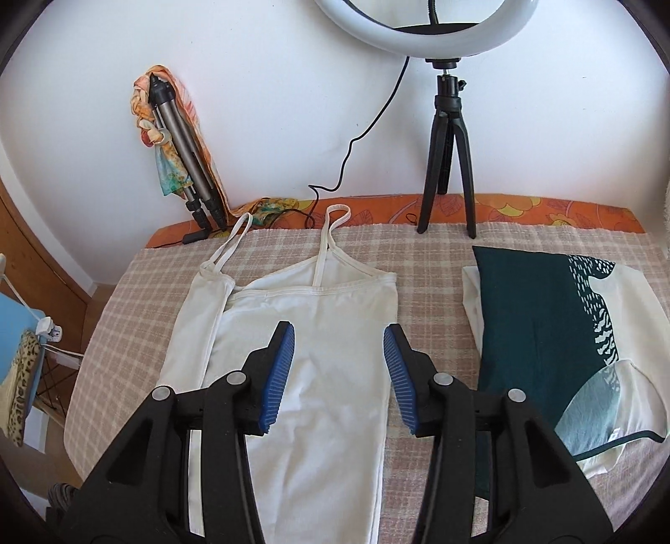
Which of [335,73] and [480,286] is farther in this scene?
[335,73]

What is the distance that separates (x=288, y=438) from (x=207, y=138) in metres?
0.445

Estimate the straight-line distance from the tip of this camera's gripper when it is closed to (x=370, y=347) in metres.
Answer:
0.130

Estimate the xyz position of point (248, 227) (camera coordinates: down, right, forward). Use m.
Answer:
(-0.062, -0.147, 0.414)

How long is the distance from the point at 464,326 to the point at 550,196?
32.4 centimetres

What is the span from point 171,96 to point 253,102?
13.5 centimetres

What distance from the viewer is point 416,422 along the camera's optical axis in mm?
64

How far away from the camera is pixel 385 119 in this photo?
12.25 inches

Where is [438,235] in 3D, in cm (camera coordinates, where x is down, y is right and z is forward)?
(-3.8, 13.4, 32.2)

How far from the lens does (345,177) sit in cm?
40.0

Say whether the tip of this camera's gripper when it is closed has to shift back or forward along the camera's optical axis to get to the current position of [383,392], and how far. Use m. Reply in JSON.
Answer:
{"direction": "forward", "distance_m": 0.082}

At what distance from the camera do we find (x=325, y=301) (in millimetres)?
295

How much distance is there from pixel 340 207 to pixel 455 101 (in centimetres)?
23.9

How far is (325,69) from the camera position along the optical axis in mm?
267

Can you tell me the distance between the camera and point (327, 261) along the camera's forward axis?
1.100 feet

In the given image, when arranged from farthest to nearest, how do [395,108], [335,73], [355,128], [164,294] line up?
[164,294] > [355,128] > [395,108] > [335,73]

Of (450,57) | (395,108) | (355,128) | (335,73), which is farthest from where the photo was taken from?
(355,128)

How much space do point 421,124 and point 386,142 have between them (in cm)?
5.9

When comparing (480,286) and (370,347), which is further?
(370,347)

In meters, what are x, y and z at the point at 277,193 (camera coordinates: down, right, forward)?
(-0.126, -0.107, 0.444)

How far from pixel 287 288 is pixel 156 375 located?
0.763 feet

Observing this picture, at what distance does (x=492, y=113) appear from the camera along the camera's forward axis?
264mm

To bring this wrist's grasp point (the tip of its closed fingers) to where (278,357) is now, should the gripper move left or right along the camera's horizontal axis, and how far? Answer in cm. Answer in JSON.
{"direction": "left", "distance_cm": 2.3}

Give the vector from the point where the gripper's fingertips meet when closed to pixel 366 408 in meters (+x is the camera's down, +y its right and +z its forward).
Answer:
(0.093, 0.025, 0.075)

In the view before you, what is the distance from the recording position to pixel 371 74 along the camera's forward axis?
0.866ft

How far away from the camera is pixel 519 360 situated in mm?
148
